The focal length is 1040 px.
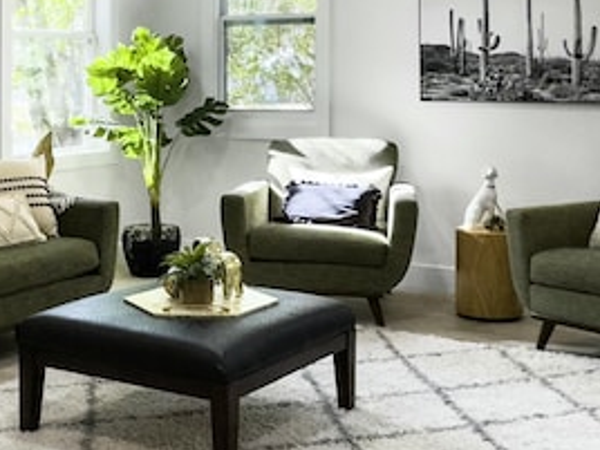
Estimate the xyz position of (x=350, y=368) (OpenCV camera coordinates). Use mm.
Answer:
(178, 503, 3789)

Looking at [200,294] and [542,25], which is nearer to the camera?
[200,294]

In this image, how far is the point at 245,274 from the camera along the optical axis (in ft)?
17.0

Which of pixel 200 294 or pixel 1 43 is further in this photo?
pixel 1 43

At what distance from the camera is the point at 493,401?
3945 mm

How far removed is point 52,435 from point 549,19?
335cm

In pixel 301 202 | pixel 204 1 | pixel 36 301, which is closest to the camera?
pixel 36 301

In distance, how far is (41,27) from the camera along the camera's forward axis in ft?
19.6

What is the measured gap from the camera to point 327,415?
3774mm

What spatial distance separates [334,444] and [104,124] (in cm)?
347

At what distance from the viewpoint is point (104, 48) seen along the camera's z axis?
6.37 metres

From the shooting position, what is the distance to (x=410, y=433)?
3.61 meters

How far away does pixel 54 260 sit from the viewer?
4606 mm

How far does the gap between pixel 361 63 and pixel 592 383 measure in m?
2.55

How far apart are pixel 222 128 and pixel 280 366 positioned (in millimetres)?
3360

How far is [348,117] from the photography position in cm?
611

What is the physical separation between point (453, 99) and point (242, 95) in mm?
1446

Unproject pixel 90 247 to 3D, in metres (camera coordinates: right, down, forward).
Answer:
(-0.98, 0.10, 4.86)

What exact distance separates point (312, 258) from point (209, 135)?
64.5 inches

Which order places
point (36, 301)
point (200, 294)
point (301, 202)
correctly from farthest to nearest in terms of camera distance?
point (301, 202), point (36, 301), point (200, 294)

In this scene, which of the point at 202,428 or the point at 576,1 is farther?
the point at 576,1

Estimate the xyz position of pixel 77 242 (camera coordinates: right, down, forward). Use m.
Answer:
(-1.03, 0.08, 4.82)

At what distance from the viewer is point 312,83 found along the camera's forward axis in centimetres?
626
